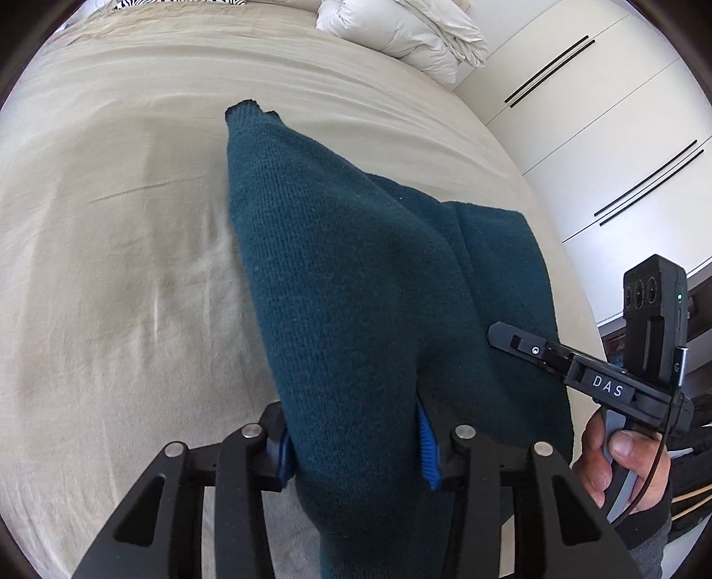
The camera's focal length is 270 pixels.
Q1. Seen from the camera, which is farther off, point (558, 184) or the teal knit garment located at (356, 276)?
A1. Point (558, 184), I'd say.

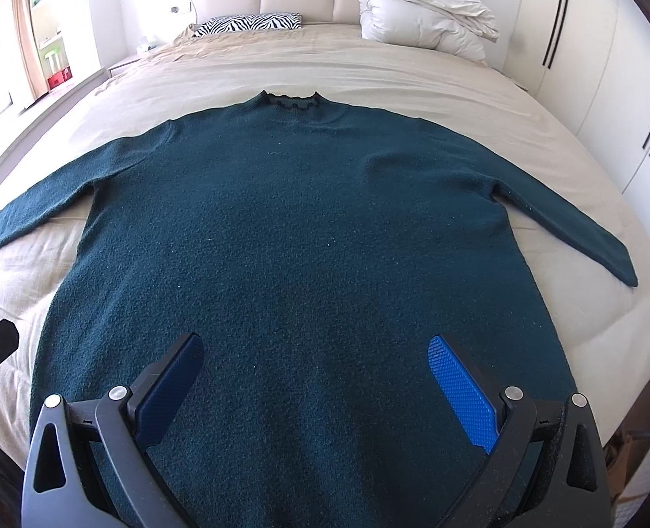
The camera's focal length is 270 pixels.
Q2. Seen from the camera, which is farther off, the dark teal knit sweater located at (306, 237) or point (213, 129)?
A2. Point (213, 129), I'd say.

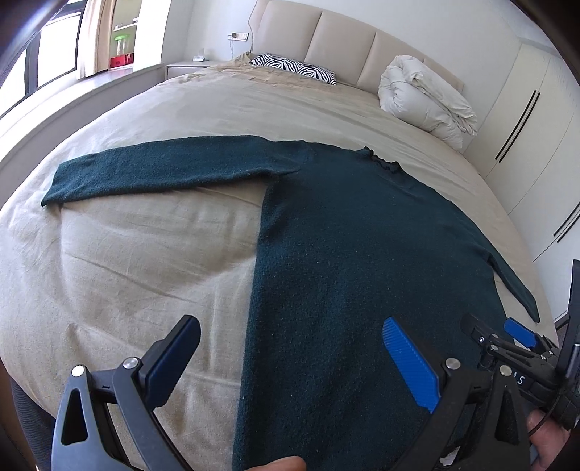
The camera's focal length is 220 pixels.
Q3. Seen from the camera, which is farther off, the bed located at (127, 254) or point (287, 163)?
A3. Point (287, 163), I'd say.

